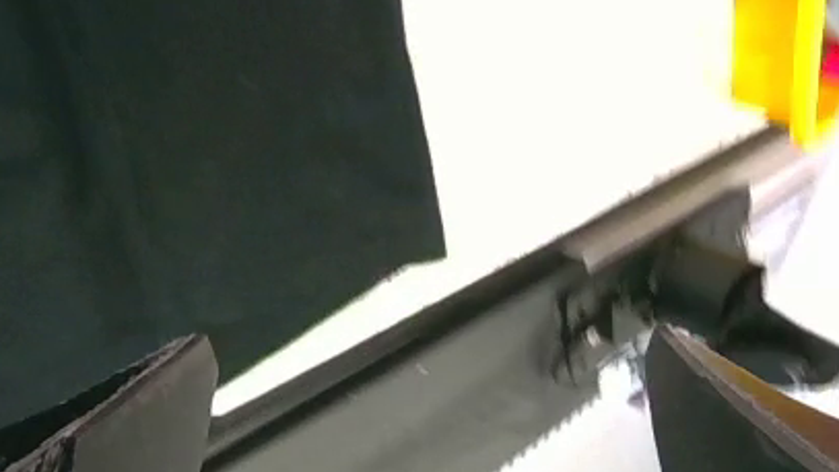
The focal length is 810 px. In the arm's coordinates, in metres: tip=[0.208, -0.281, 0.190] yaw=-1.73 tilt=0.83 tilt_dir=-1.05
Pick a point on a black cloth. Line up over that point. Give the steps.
Black cloth: pixel (95, 118)
Going straight down, the gripper lands at: (80, 152)
Offset right in the image ≈ 0.007 m
Offset up in the image ≈ 0.011 m
Image right, in the arm's axes = (cos(yaw), sin(yaw)) = (cos(-1.73), sin(-1.73)) = (-0.159, -0.987)
Image up, in the arm's axes = (-sin(yaw), cos(yaw)) = (0.987, -0.159)
Move = offset right · image right + offset up · image up = 0.007 · (-0.159, -0.987) + 0.011 · (0.987, -0.159) = (0.010, -0.009) m
New position = tip + move = (0.208, -0.281) + (0.010, -0.009) = (0.218, -0.290) m
Distance to move = √(0.010² + (-0.009)²) = 0.013 m
Already lined up (within 0.02 m)? 0.013 < 0.02, so yes
